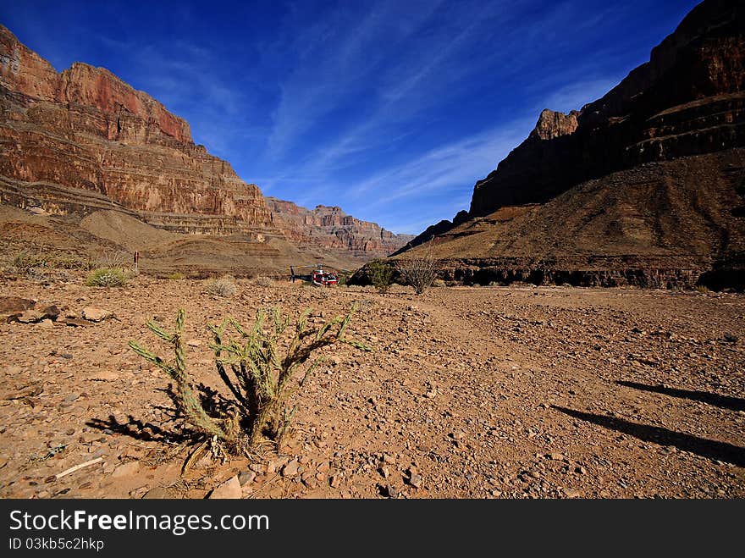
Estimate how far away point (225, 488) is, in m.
2.041
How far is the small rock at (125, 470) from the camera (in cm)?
225.8
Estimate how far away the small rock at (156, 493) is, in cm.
207.0
